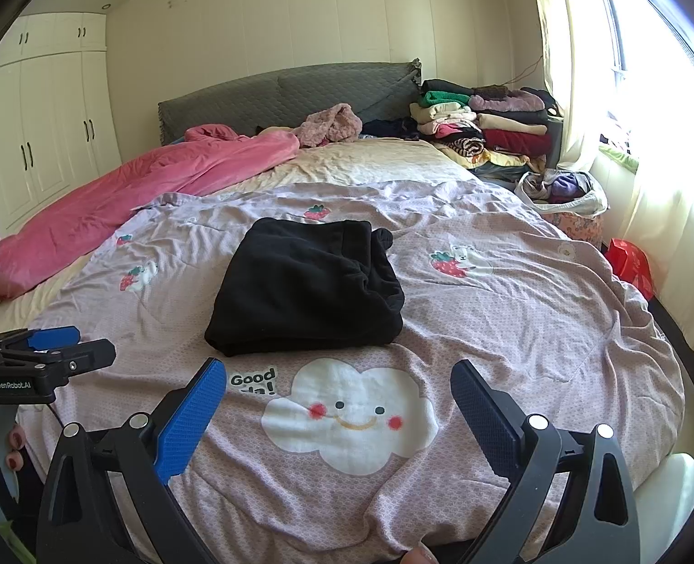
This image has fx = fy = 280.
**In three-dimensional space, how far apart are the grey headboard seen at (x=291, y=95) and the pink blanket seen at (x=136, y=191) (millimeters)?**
1496 mm

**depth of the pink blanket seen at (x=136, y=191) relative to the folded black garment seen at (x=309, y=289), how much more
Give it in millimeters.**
481 mm

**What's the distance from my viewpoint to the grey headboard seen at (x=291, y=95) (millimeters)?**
1735 mm

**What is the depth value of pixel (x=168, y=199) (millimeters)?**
771 mm

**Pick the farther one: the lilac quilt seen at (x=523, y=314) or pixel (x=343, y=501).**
The lilac quilt seen at (x=523, y=314)

